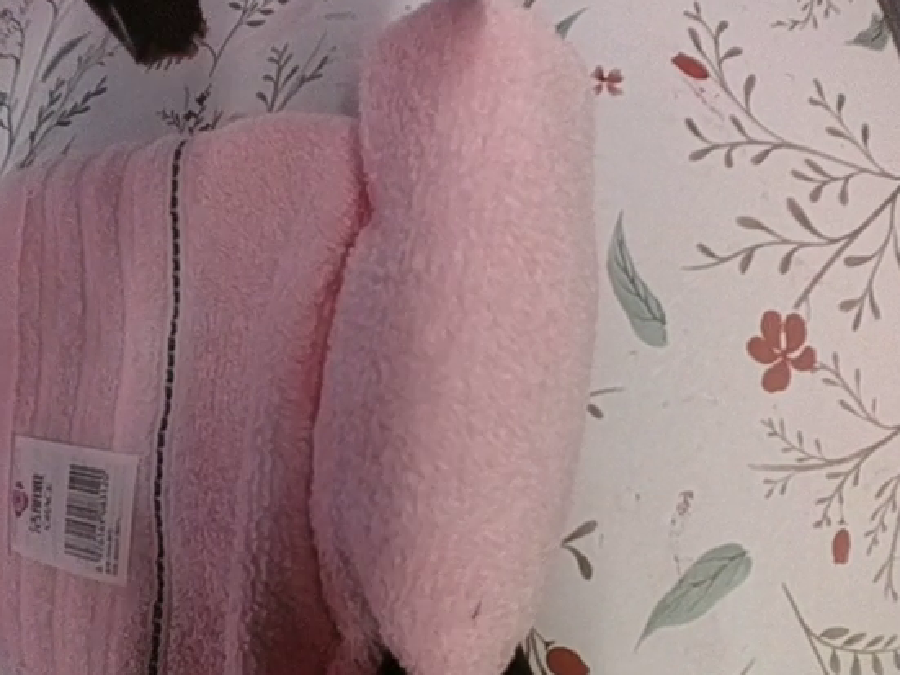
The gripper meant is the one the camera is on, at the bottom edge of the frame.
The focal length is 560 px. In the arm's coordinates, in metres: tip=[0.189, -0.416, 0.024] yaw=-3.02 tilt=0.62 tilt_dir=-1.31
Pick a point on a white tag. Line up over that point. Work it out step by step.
White tag: at (71, 492)
Spot straight below the gripper: (454, 651)
Gap right in the image ~ -0.093 m
Gap up in the image ~ 0.025 m
Image right, in the arm's axes = (cos(yaw), sin(yaw)) = (cos(-3.02), sin(-3.02)) = (-0.993, -0.121)
Image up, in the arm's axes = (-sin(yaw), cos(yaw)) = (0.121, -0.993)
Move = gap right * image right + gap up * image up = -0.093 * (-0.993, -0.121) + 0.025 * (0.121, -0.993) = (0.095, -0.014) m
New position = tip + move = (0.189, -0.416) + (0.095, -0.014) = (0.284, -0.430) m
Distance to move = sqrt(0.095**2 + (-0.014)**2) = 0.096 m
Lined up already (within 0.02 m)? 0.096 >= 0.02, so no
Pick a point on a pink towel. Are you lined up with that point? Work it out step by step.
Pink towel: at (324, 321)
Spot straight below the gripper: (454, 651)
Gap right in the image ~ -0.024 m
Gap up in the image ~ 0.061 m
Image right, in the arm's axes = (cos(yaw), sin(yaw)) = (cos(-3.02), sin(-3.02)) = (-0.993, -0.121)
Image up, in the arm's axes = (-sin(yaw), cos(yaw)) = (0.121, -0.993)
Move = gap right * image right + gap up * image up = -0.024 * (-0.993, -0.121) + 0.061 * (0.121, -0.993) = (0.031, -0.058) m
New position = tip + move = (0.189, -0.416) + (0.031, -0.058) = (0.220, -0.474) m
Distance to move = sqrt(0.031**2 + (-0.058)**2) = 0.066 m
Lined up (within 0.02 m)? 0.066 >= 0.02, so no
